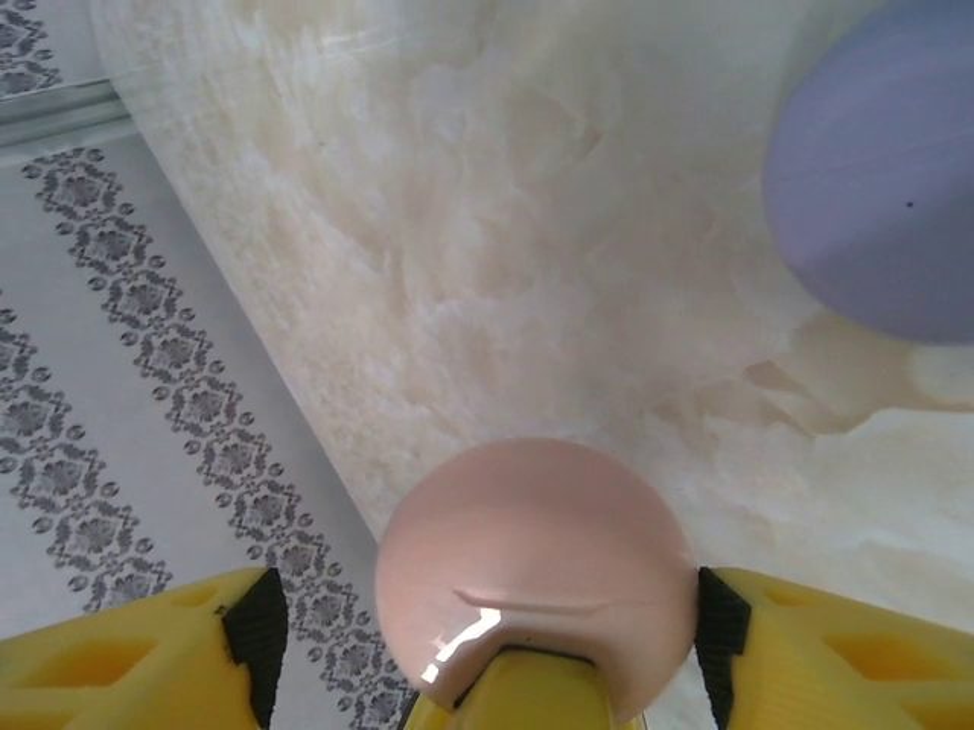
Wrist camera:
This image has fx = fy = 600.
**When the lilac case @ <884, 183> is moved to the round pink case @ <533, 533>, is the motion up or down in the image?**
down

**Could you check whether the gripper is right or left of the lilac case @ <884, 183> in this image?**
left

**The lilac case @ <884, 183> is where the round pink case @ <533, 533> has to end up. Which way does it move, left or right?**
right

